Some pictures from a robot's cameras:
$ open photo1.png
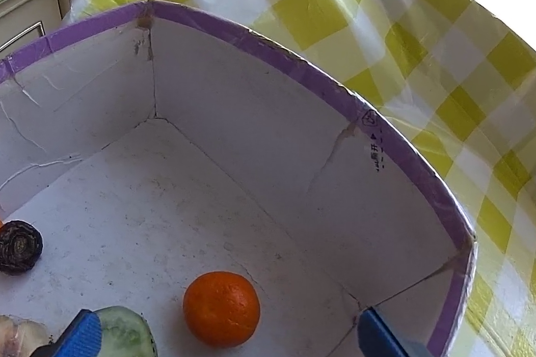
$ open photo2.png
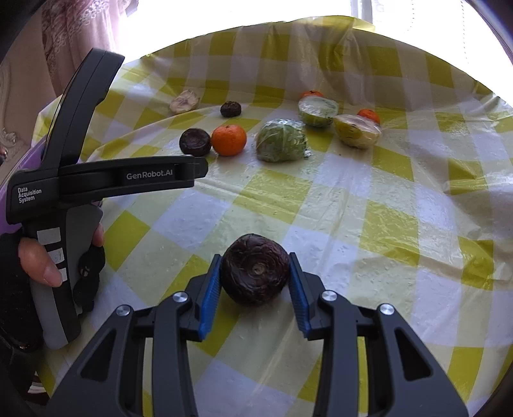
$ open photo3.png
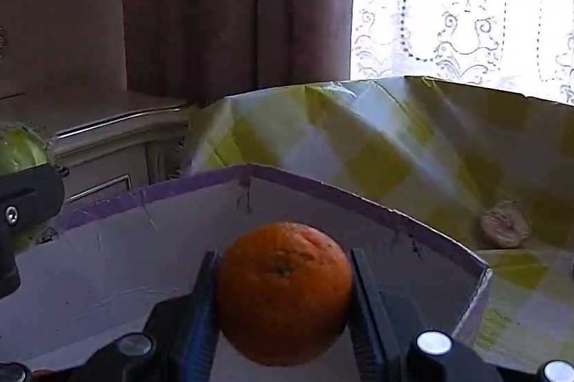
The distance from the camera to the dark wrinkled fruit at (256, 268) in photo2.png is 10.5 centimeters.
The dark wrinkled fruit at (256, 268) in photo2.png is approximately 4.1 centimeters in width.
